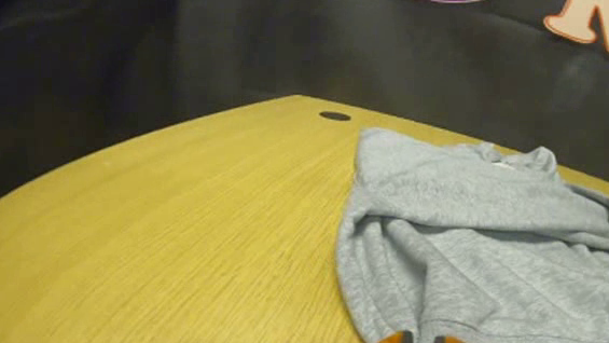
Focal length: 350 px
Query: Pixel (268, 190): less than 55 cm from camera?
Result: yep
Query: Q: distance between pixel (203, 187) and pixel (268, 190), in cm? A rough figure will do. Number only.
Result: 6
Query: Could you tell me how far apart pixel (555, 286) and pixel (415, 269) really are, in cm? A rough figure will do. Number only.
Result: 10
